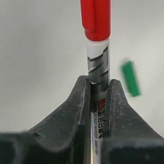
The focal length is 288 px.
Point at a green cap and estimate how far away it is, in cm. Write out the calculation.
Position in the image: (131, 78)
Edges: (126, 61), (134, 95)
Apparent size = √((134 - 126)² + (95 - 61)²) = 35 px
Physical size ≈ 4.2 cm
Distance = focal length · physical size / apparent size = 288 · 4.2 / 35 = 34.6 cm
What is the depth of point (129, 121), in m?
0.090
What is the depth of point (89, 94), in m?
0.118
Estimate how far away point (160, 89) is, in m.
0.348
